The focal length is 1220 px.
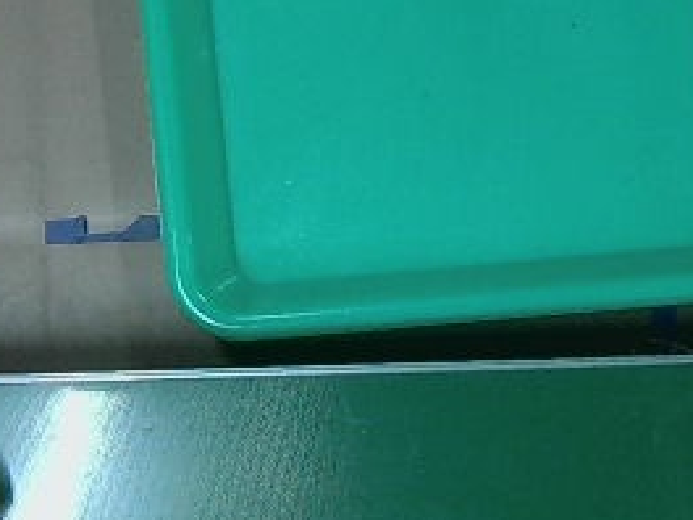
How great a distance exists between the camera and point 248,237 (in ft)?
1.630

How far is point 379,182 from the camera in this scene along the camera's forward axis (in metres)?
0.489

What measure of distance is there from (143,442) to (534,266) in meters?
0.162

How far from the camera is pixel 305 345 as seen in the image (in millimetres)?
496

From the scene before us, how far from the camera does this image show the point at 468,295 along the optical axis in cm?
46.4

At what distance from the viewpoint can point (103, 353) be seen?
1.674 ft

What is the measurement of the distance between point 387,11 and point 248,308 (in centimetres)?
12.9

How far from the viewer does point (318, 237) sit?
49.3 centimetres

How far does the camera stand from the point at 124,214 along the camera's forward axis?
50.7cm

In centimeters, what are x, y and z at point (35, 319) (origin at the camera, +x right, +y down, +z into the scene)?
(-12.6, 2.4, 51.4)

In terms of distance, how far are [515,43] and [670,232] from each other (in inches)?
3.81

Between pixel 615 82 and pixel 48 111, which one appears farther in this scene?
pixel 48 111

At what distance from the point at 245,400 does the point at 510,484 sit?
3.80 inches

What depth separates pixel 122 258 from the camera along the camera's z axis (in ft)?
1.665

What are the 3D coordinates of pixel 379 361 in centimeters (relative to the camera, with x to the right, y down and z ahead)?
(1.3, 4.1, 49.4)

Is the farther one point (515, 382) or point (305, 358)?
point (305, 358)

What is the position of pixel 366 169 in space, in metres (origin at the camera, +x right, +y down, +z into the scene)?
(0.008, -0.036, 0.490)

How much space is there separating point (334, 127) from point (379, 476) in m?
0.145

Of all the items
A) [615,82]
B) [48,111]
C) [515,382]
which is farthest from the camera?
[48,111]

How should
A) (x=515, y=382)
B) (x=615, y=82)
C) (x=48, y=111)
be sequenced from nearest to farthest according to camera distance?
(x=515, y=382), (x=615, y=82), (x=48, y=111)

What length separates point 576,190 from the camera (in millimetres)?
479

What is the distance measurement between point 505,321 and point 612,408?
8.4cm
